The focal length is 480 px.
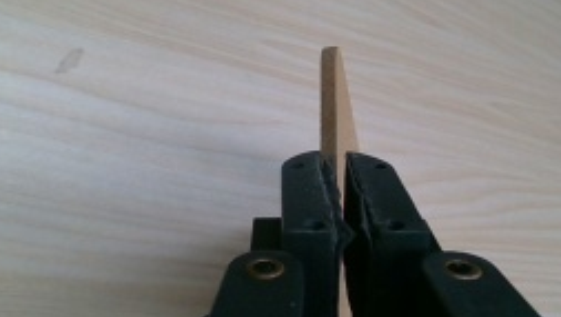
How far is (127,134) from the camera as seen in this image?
0.207 m

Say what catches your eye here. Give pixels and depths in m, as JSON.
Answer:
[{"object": "thin board", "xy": [333, 105], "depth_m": 0.127}]

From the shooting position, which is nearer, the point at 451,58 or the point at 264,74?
the point at 264,74

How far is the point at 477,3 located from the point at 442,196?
0.191 m

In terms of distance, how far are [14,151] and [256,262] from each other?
147 millimetres

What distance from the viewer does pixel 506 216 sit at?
0.992ft

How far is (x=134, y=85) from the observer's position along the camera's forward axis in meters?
0.218

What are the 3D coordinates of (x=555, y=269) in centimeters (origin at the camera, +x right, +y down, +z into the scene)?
(17.9, 7.2, 30.5)

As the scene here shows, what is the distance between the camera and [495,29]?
0.384 m

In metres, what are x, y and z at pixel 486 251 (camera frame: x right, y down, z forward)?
(0.123, 0.056, 0.282)

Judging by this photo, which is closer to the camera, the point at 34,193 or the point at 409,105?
the point at 34,193

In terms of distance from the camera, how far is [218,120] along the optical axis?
0.231 metres

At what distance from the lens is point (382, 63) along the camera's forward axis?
30.3cm

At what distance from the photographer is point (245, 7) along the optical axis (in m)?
0.267

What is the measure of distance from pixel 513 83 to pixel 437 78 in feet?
0.280

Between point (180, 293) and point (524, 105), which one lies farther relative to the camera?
point (524, 105)

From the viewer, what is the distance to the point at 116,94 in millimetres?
213

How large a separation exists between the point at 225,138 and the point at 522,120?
240 millimetres
